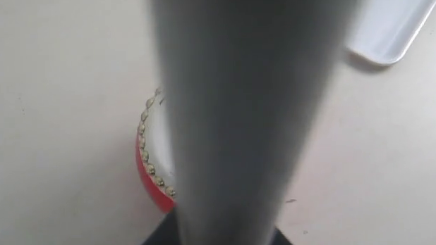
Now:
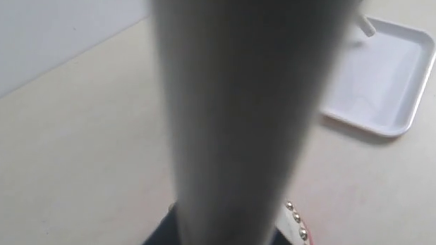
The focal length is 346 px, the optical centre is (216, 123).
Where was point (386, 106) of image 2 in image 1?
[383, 36]
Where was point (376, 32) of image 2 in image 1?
out of view
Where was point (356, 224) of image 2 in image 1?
[335, 140]
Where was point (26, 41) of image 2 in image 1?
out of view
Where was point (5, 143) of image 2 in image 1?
out of view
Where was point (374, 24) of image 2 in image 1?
out of view
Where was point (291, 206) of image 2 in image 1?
hidden
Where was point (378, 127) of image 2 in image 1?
[372, 54]
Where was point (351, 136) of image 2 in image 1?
[345, 60]
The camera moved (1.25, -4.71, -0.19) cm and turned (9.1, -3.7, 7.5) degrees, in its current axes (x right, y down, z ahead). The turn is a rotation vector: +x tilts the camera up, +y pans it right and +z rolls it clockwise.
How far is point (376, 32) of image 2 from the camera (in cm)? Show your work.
Match in image 1: out of view, so can't triangulate
Depth by eye ~ 51.6 cm
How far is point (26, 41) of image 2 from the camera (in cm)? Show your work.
Match in image 1: out of view, so can't triangulate
Depth by eye ~ 51.5 cm
